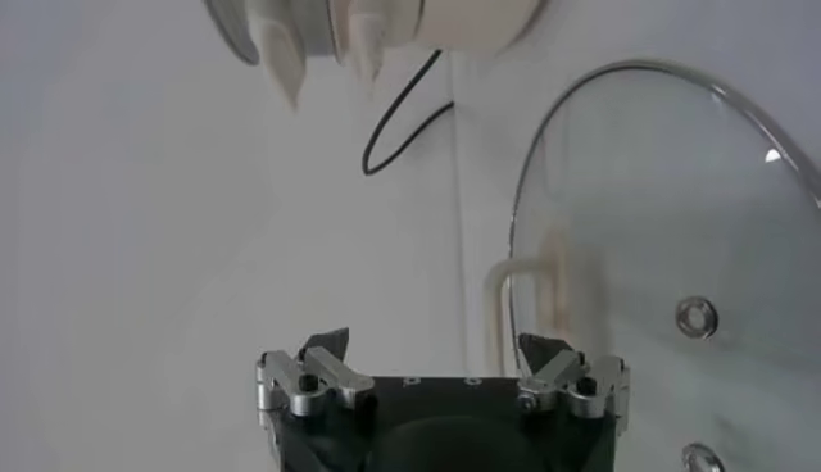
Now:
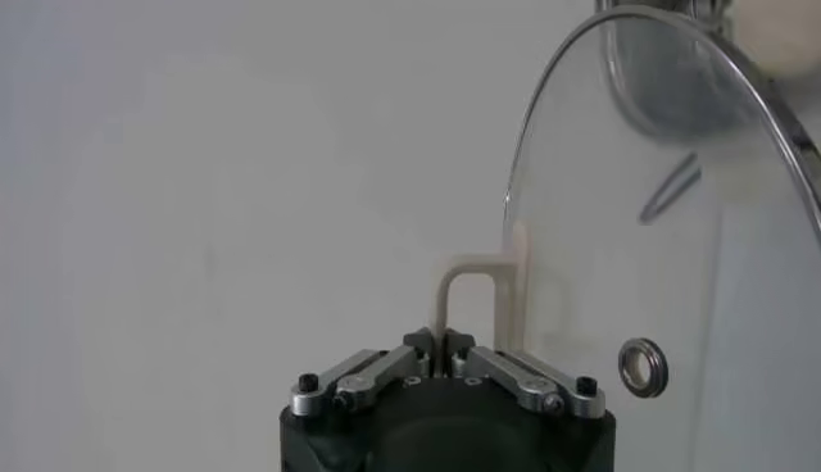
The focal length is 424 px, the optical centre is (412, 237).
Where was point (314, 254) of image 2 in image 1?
[84, 236]
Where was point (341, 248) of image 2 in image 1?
[110, 228]
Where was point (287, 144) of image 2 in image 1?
[49, 135]
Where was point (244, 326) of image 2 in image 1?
[12, 316]
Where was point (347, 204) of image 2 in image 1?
[111, 187]
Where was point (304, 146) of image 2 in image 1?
[65, 136]
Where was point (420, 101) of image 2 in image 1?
[166, 90]
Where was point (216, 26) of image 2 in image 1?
out of view
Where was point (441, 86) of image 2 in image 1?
[184, 76]
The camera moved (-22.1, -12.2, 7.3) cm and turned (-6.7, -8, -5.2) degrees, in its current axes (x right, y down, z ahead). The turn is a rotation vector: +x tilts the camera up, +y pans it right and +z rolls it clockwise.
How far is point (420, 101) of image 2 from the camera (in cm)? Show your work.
Match in image 1: (166, 90)
Lens distortion: small
Corrected for the turn = (166, 90) rotated by (6.7, 8, 5.2) degrees = (246, 25)
Disparity in x = 246 − 420 = -174 px
Pixels from centre = 246 − 412 = -166 px
Depth = (focal length × move right − pixels from centre × move ahead) ÷ disparity = (424 × (-22.1) − (-166) × 7.3) ÷ (-174) = (-9370.4 − (-1211.8)) ÷ (-174) = -8158.6 ÷ (-174) = 46.9 cm
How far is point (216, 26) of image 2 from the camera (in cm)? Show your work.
Match in image 1: out of view, so can't triangulate
Depth by eye ≈ 48.8 cm
